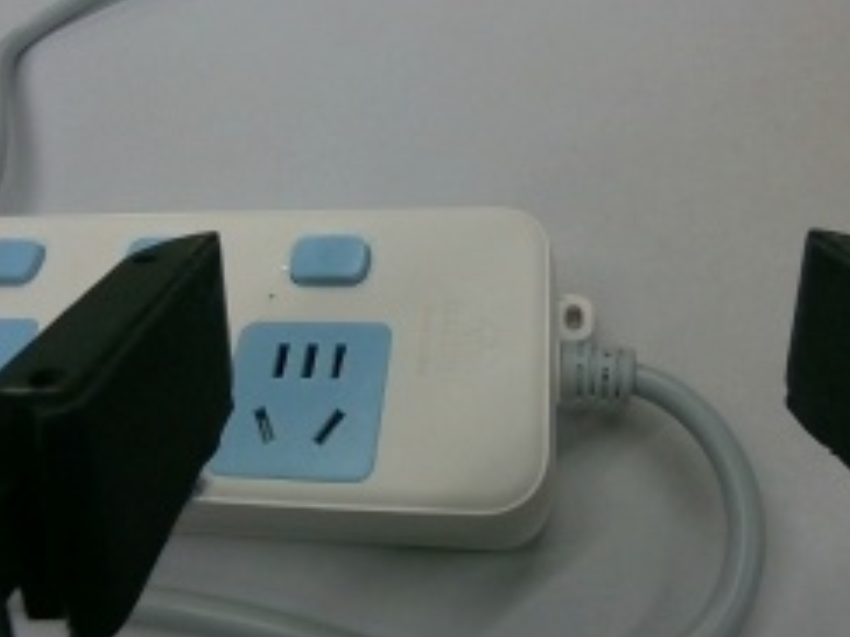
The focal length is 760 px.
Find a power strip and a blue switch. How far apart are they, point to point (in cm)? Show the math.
Power strip: at (386, 446), depth ≈ 15.2 cm
Blue switch: at (330, 257), depth ≈ 17.4 cm
Offset across the image ≈ 4.0 cm
Depth offset = 17.4 − 15.2 = 2.2 cm
Straight-line distance = √(offset across the image² + depth offset²) = √(4.0² + 2.2²) = 4.6 cm
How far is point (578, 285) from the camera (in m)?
0.198
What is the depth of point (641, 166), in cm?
21.8
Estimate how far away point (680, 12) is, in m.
0.254
